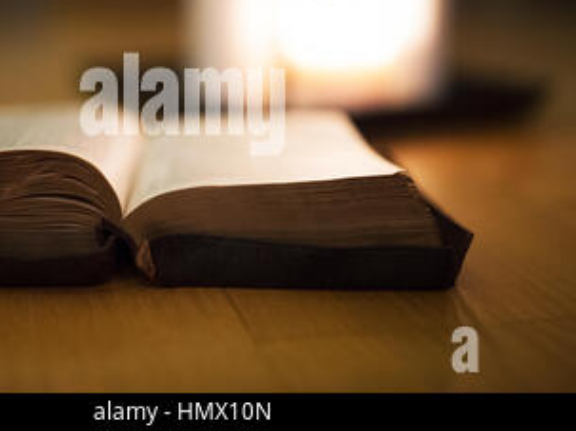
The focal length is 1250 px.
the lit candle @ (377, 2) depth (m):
0.760
